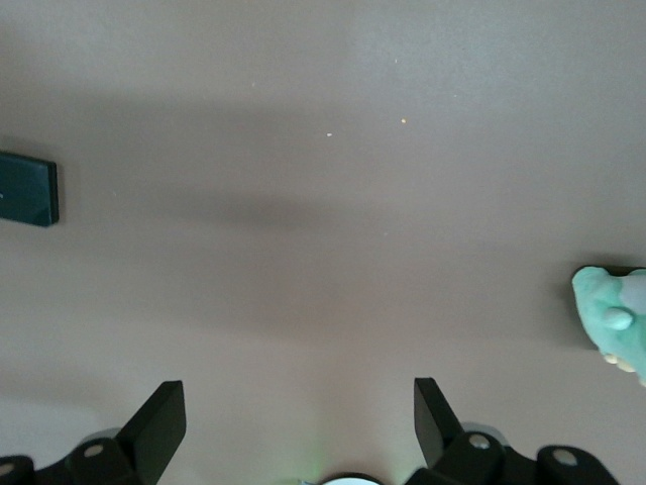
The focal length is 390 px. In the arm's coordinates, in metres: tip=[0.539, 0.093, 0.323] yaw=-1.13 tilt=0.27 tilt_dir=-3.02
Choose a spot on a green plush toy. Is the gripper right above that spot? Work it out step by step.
Green plush toy: at (614, 318)
Where the gripper would land: (336, 193)
Error right in the picture ≈ 0.298 m
Error up in the picture ≈ -0.111 m
Picture right, in the arm's axes = (cos(yaw), sin(yaw)) = (cos(-1.13), sin(-1.13)) = (0.427, -0.904)
Picture up, in the arm's axes = (-sin(yaw), cos(yaw)) = (0.904, 0.427)
Move = error right * picture right + error up * picture up = 0.298 * (0.427, -0.904) + (-0.111) * (0.904, 0.427) = (0.027, -0.317) m
New position = tip + move = (0.539, 0.093) + (0.027, -0.317) = (0.566, -0.224) m
Distance to move = sqrt(0.027^2 + (-0.317)^2) = 0.318 m
Lined up (within 0.02 m)? 0.318 >= 0.02, so no
